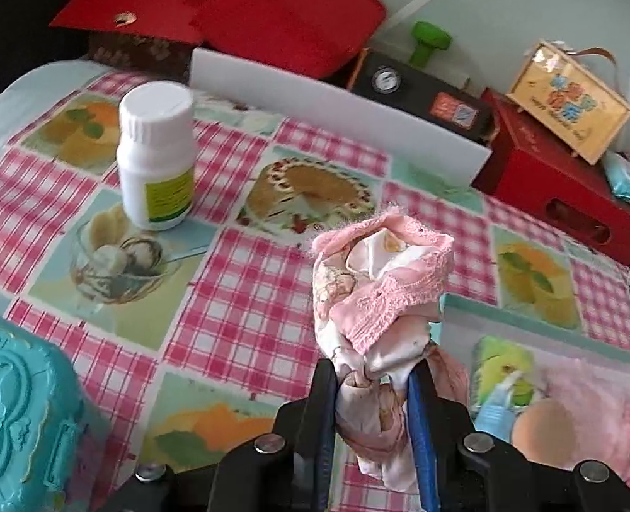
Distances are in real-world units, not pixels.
Question: Straight-line distance, pixel [374, 500] to pixel [515, 143]?
Answer: approx. 19.2 inches

Question: How far off is the white bottle @ [157, 154] from whoever took this picture?
Answer: approx. 9.0 inches

Question: Which is at less depth: pixel [373, 331] or the checked tablecloth @ [256, 280]?
Answer: pixel [373, 331]

Question: What's the depth to pixel [515, 143]?
Answer: approx. 18.9 inches

Question: Let me check the distance from the checked tablecloth @ [256, 280] to the white bottle @ [157, 154].
Answer: approx. 4.5 inches

Question: Distance, pixel [574, 265] to pixel [163, 229]?
Answer: approx. 17.6 inches

